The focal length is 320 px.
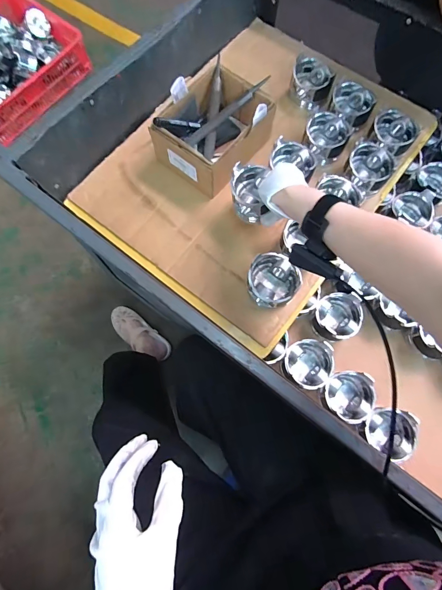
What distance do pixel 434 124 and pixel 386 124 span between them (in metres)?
0.144

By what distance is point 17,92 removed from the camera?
4.158 feet

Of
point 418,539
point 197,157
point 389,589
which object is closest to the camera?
point 389,589

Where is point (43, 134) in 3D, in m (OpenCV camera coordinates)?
(-0.292, -0.265, 0.530)

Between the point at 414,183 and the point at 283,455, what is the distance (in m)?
0.635

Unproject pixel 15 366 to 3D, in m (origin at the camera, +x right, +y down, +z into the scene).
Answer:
(-0.694, 0.242, 1.086)

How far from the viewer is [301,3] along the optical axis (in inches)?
28.64

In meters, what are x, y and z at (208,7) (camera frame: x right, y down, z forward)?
(-0.026, -0.587, 0.656)

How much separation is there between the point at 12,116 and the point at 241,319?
1.368m

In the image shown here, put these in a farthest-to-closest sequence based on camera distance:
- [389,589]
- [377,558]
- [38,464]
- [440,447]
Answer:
[38,464]
[440,447]
[377,558]
[389,589]

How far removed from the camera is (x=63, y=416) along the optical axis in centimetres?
106.4

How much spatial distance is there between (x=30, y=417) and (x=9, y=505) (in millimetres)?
260

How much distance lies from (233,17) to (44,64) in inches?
37.86

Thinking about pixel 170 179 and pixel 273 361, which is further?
pixel 170 179

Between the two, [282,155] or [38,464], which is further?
[38,464]

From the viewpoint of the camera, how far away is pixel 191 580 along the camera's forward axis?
16.62 inches

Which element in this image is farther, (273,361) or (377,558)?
(273,361)

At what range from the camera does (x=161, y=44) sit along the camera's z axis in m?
0.602

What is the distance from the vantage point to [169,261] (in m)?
0.598

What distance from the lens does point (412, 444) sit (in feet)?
1.799

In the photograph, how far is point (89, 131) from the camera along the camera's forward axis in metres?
0.612

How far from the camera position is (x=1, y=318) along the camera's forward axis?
3.623ft

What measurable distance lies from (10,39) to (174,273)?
1.400 meters
